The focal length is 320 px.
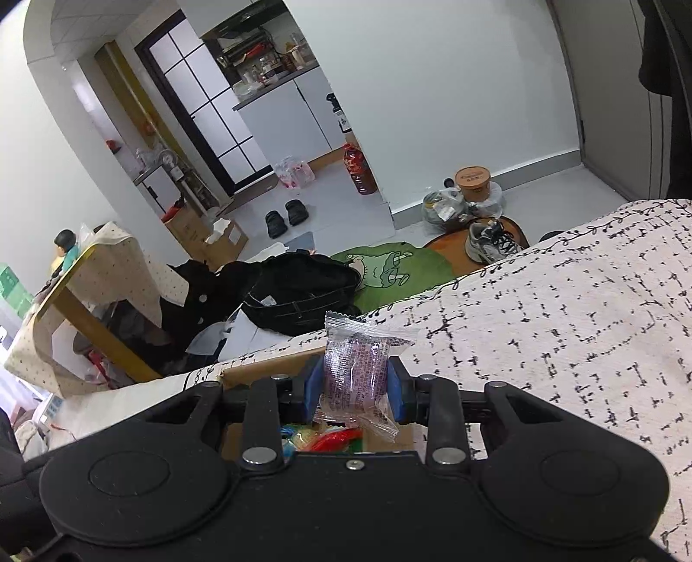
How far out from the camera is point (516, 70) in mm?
889

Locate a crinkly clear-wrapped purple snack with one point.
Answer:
(357, 376)

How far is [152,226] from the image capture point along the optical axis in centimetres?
142.6

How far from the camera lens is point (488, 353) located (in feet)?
0.90

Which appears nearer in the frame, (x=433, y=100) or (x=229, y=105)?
(x=433, y=100)

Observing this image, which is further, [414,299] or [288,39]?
[288,39]

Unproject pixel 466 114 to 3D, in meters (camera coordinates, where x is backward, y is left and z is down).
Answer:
(-1.029, -0.409, -0.631)

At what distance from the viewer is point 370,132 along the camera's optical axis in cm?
110.1

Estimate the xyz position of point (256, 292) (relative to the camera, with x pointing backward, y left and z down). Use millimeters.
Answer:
(-996, 317, 26)

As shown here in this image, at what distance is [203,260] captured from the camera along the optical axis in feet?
5.62

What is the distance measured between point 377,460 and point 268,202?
2.43 m

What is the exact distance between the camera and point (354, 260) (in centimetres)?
129.1

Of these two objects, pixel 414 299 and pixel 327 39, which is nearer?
pixel 414 299

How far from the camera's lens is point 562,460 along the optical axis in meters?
0.05

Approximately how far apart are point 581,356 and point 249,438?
27.1cm

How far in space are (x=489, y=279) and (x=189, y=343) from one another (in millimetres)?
1295

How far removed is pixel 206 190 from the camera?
2.78 metres

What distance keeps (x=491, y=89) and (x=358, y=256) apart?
850 millimetres

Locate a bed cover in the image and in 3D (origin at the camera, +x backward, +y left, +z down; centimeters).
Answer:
(584,324), at (-24.1, -20.9, 3.7)
